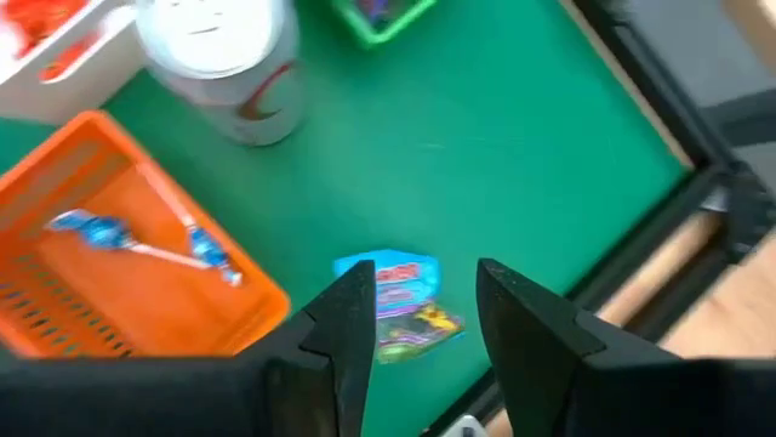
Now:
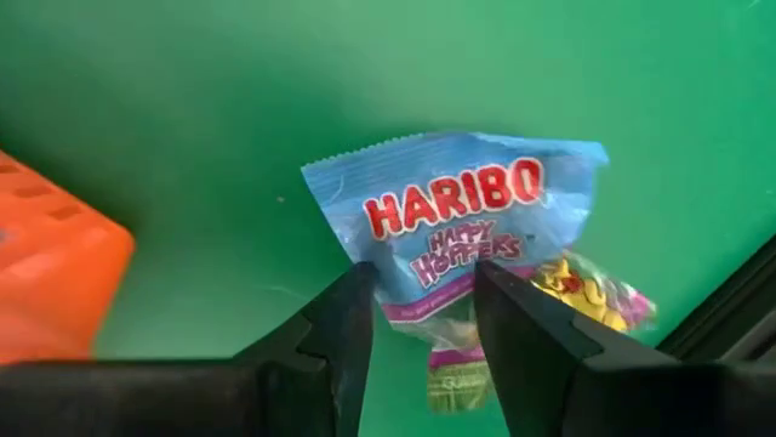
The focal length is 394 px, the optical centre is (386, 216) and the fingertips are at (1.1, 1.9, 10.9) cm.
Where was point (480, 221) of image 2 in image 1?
[398, 284]
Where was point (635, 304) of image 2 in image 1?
[459, 322]
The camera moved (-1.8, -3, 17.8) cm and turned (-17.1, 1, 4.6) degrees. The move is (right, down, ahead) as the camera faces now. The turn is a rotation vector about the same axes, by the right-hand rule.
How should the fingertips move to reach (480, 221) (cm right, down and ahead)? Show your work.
In image 1: (398, 284)
Lens distortion: small
With the camera's turn undone = (398, 284) rotated by (17.1, -1, -4.6) degrees = (392, 165)
Shift in x = 392 − 480 = -88 px
Pixels from centre = 392 − 386 = 6 px
Depth = (focal length × move right − pixels from centre × move ahead) / shift = (394 × (-1.8) − 6 × 17.8) / (-88) = (-709.2 − 106.8) / (-88) = -816 / (-88) = 9.3 cm
Right of the camera = (x − centre x) × depth / focal length = (480 − 386) × 9.3 / 394 = 2.2 cm
Down from the camera = (y − centre y) × depth / focal length = (221 − 216) × 9.3 / 394 = 0.1 cm
From the fingertips = (right, down, depth) − fingertips = (2.2, 0.1, 9.3) − (1.1, 1.9, 10.9) = (1.1, -1.8, -1.6) cm
Between the fingers? no
